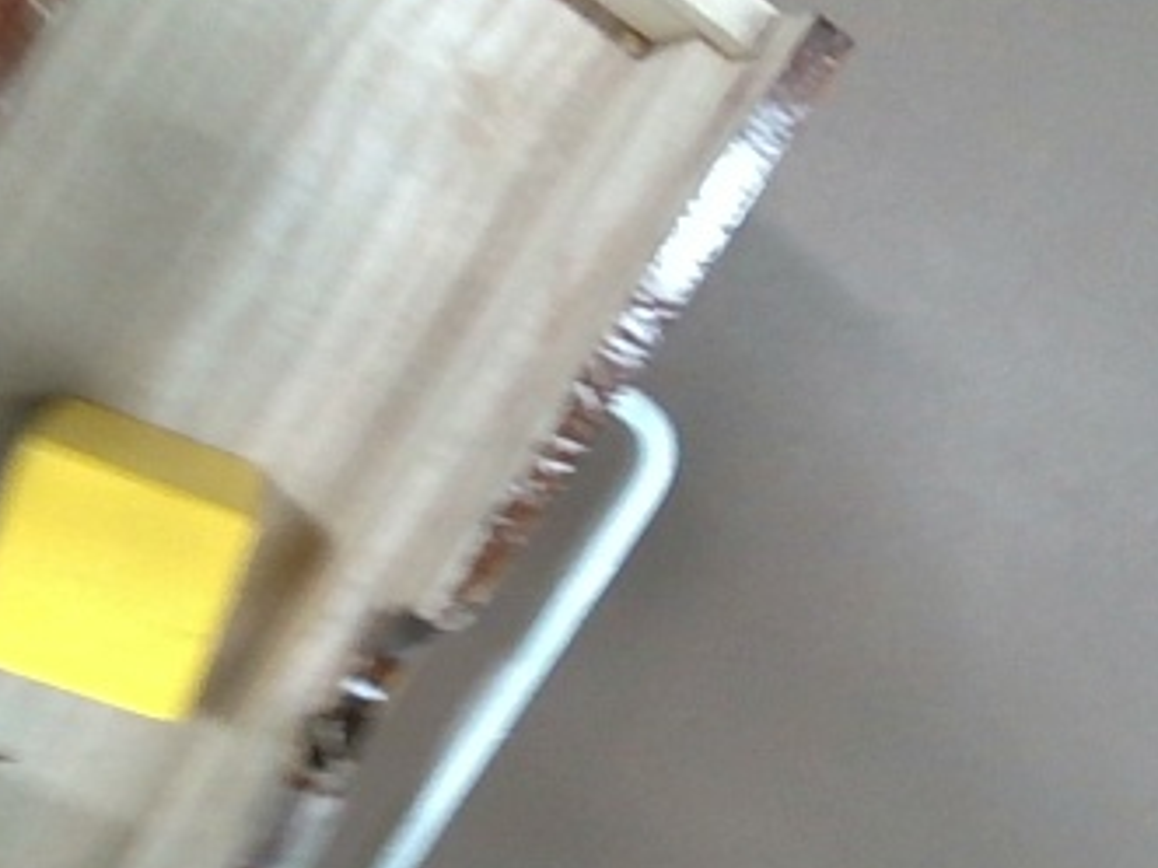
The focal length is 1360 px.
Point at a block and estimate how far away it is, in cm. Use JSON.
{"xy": [110, 561], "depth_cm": 27.7}
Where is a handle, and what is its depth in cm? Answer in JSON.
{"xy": [477, 719], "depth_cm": 31.8}
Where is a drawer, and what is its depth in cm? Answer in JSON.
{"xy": [302, 159], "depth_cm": 31.0}
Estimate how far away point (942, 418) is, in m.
0.481
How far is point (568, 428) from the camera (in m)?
0.267
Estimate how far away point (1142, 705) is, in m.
0.521
